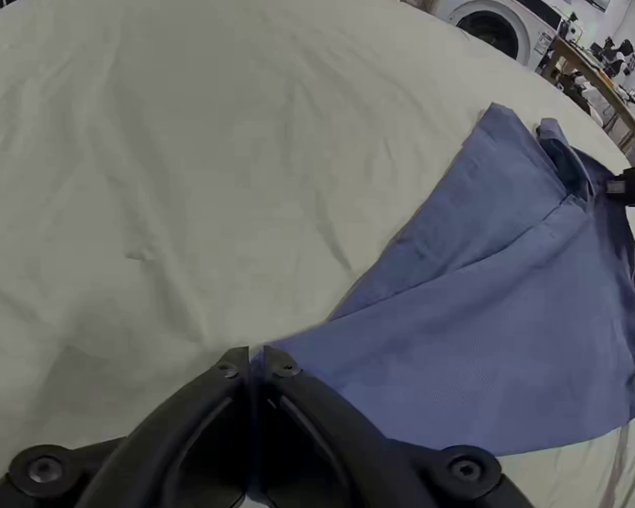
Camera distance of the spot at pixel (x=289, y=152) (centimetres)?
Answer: 18.7cm
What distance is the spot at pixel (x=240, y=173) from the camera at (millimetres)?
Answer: 168mm
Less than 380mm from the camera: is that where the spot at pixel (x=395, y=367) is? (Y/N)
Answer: Y
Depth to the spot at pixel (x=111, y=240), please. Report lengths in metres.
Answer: 0.127m
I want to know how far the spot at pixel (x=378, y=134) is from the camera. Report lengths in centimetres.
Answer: 22.7cm
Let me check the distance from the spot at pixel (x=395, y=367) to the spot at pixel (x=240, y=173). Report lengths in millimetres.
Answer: 148mm
